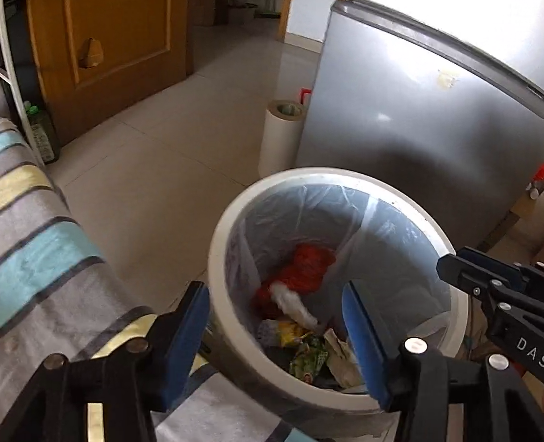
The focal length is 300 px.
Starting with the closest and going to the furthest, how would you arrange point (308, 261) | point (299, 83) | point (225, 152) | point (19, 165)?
point (19, 165) → point (308, 261) → point (225, 152) → point (299, 83)

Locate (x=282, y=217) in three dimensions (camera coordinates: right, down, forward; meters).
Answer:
(0.011, -0.004, 0.332)

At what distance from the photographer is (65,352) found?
12.7 centimetres

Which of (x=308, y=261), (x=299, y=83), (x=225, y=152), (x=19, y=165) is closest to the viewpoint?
(x=19, y=165)

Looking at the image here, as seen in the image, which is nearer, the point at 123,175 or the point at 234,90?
the point at 123,175

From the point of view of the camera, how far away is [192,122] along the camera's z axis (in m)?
1.167

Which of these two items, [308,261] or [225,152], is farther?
[225,152]

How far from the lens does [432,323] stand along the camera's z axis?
0.826 feet

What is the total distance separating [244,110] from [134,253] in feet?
2.749

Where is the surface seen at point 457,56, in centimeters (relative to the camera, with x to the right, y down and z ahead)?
(29.8, -26.2, 35.7)

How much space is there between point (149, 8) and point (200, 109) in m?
0.532

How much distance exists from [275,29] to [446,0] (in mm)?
2542

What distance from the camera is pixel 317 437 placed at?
22.3cm

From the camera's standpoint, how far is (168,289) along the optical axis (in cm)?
70.4

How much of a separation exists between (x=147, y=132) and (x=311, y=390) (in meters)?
1.147

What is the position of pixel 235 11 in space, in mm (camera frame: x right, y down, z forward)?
(-359, -1992, 2335)

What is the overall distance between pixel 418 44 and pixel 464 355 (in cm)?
77.6

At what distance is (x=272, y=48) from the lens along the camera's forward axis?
1.966 meters

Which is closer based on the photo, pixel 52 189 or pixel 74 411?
pixel 74 411

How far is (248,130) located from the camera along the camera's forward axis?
119.0 cm

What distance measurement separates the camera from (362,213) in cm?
33.6

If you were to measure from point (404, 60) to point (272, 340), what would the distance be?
1.549ft

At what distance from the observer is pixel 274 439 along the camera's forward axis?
0.392 feet
